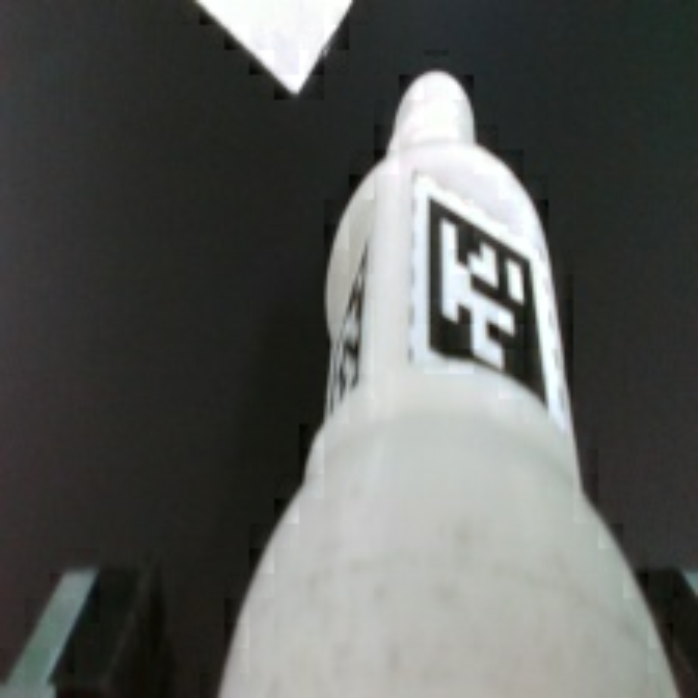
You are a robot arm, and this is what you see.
If I'm looking through this camera, how far away is the spot at (275,344) in mm? about 122 mm
If I'm looking through this camera, how far away is the spot at (344,123) in mm? about 150 mm
If I'm looking through this camera, how far away is the spot at (197,163) in mm? about 138 mm
